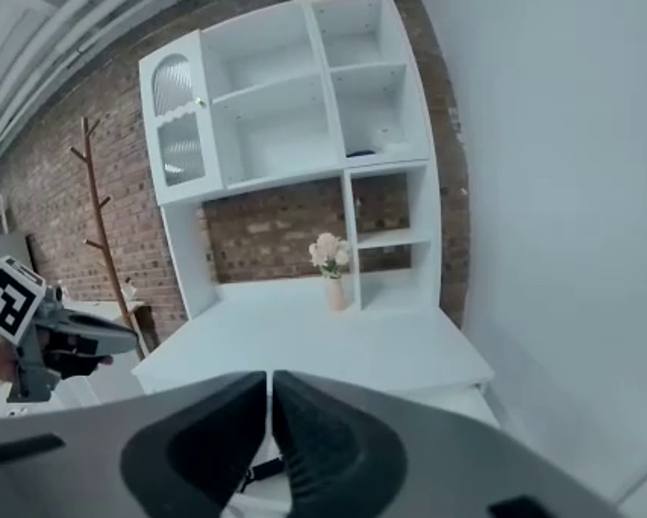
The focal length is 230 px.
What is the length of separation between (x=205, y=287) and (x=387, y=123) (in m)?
1.08

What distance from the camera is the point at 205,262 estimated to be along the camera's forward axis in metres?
1.00

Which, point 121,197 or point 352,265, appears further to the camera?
point 121,197

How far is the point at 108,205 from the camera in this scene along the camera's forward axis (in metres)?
1.02

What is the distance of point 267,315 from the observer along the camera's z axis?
87.7 cm

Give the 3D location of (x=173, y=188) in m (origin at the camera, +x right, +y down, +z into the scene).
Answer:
(-0.539, -0.266, 0.699)

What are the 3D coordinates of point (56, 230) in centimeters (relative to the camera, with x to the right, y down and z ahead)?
(-211.5, -23.9, 106.2)

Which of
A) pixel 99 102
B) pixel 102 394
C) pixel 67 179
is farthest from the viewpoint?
pixel 67 179

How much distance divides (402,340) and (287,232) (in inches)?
26.64

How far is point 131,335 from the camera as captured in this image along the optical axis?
0.20m

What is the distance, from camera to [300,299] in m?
1.00

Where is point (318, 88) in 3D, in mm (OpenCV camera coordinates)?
(10, -608, 719)

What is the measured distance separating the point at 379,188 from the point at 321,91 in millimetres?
470

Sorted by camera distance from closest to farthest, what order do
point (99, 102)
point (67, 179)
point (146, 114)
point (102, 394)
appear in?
point (146, 114) < point (102, 394) < point (99, 102) < point (67, 179)

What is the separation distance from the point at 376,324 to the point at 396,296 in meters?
0.21

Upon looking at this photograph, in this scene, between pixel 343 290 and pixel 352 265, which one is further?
pixel 343 290

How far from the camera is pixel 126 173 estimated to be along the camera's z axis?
0.98 meters

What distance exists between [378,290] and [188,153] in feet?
3.02

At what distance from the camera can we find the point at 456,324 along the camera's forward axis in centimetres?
120.5

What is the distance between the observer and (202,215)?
104.6 cm

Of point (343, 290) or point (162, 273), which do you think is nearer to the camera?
point (343, 290)

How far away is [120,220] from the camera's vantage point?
1051 mm

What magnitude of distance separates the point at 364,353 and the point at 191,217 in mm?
891
